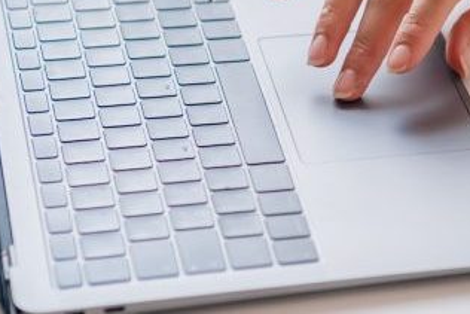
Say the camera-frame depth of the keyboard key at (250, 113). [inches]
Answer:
~64.2 in
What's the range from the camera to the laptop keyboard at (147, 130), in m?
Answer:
~1.600 m
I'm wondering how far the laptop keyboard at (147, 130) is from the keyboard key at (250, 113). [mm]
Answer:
~74 mm
